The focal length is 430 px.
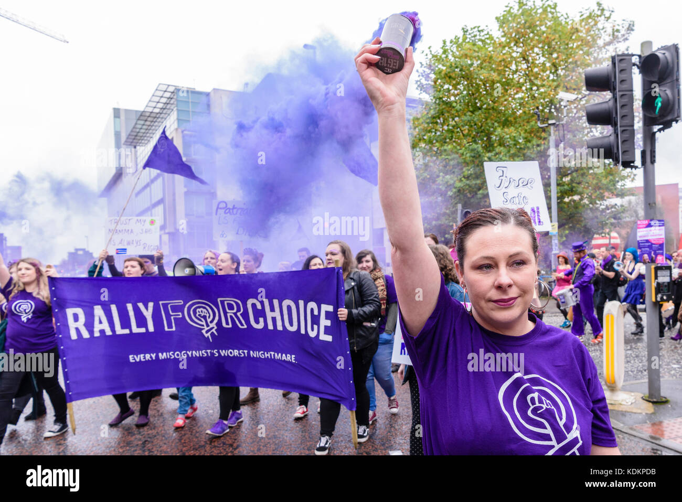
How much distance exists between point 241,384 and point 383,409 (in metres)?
1.81

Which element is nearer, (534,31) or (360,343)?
(360,343)

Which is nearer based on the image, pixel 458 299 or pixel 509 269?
pixel 509 269

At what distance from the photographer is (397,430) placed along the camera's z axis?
175 inches

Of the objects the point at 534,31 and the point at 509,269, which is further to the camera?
the point at 534,31

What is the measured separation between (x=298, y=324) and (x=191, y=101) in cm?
1360

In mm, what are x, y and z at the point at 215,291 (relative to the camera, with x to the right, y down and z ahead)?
(-1253, 410, 4309)

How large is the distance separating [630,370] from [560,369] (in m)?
6.73

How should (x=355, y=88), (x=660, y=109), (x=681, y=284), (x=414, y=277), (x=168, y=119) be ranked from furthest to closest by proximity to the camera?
(x=168, y=119) > (x=355, y=88) > (x=681, y=284) > (x=660, y=109) > (x=414, y=277)

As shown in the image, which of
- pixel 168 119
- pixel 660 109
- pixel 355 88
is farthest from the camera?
pixel 168 119

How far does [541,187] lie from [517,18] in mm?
16539

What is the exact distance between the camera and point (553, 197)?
50.7 ft

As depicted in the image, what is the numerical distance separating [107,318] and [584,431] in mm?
4340

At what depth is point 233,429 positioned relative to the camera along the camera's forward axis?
4.62 m

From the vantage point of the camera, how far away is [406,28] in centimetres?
117

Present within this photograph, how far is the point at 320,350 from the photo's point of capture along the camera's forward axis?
400 cm

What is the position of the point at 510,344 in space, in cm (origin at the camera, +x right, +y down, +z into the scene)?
(47, 26, 120)

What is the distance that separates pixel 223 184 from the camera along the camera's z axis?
14156 millimetres

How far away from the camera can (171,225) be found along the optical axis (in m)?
28.0

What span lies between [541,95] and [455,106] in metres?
3.50

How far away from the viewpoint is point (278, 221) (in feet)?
47.6

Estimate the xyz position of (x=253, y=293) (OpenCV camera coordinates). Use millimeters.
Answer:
(-860, 418, 4234)

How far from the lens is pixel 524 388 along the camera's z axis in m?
1.13
